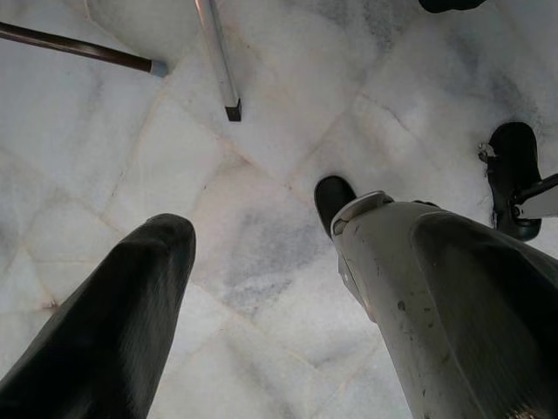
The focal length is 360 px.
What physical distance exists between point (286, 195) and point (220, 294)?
22.5 cm

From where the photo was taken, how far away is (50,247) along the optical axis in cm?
67.8

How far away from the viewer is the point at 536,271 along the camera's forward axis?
6.6cm

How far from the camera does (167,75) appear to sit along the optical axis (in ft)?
1.972

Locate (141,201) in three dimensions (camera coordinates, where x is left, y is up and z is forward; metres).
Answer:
(0.256, 0.016, 0.644)

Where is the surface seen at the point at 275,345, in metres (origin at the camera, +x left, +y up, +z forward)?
(0.013, -0.256, 0.668)

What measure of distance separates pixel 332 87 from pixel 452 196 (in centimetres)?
27.4

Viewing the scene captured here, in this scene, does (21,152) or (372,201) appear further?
(21,152)

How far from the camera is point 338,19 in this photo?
0.567 meters

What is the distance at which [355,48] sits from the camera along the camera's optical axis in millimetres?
571

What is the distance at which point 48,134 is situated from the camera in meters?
0.640

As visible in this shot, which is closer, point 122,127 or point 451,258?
point 451,258

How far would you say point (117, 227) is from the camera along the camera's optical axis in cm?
65.8

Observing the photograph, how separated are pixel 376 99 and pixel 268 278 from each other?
14.31 inches

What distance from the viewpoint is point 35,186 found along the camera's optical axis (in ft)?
2.162

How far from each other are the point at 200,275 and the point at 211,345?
0.142m

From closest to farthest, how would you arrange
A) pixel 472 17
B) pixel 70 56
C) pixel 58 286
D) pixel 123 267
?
pixel 123 267
pixel 472 17
pixel 70 56
pixel 58 286
